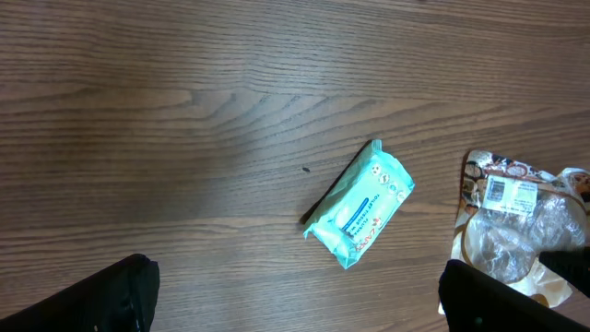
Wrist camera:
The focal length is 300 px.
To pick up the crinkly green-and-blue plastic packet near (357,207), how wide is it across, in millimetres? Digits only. 69
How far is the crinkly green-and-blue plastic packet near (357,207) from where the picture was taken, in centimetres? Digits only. 31.0
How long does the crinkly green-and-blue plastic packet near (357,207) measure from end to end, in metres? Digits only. 0.119
